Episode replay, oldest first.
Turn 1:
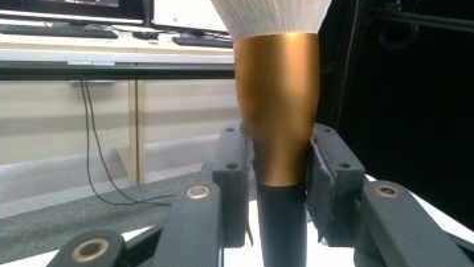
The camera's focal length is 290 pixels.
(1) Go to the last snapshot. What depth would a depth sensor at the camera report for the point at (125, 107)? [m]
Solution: 1.34m
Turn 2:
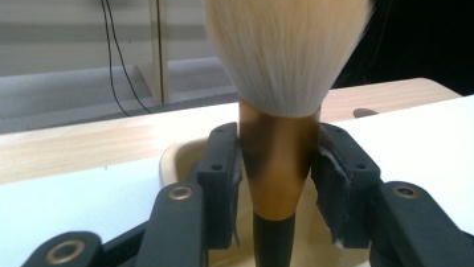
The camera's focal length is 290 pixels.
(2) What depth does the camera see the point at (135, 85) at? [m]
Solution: 1.39m
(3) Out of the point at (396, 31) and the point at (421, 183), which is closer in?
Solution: the point at (421, 183)
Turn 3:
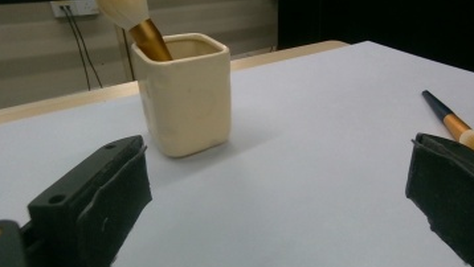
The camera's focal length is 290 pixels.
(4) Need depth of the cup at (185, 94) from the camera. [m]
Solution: 0.27m
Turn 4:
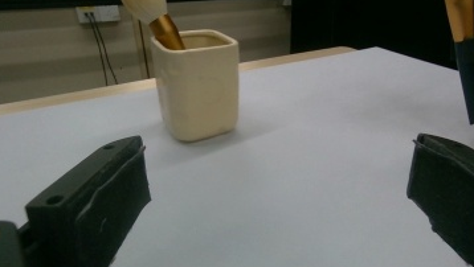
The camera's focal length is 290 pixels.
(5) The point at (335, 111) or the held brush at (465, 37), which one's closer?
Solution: the held brush at (465, 37)
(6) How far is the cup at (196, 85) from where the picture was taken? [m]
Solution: 0.30m
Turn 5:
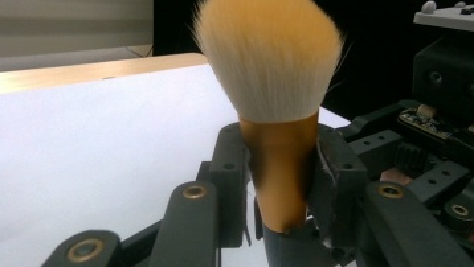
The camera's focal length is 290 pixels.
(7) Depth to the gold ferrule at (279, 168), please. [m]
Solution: 0.08m
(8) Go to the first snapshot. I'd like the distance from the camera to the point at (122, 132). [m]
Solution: 1.39m
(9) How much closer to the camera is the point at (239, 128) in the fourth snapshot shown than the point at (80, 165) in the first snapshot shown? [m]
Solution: 1.06m
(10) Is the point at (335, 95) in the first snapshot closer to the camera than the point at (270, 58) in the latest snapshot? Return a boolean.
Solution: false
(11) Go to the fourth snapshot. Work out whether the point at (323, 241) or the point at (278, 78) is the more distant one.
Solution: the point at (278, 78)
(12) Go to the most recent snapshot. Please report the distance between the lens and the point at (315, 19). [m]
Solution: 0.07m
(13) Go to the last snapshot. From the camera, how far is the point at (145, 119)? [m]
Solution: 0.36m
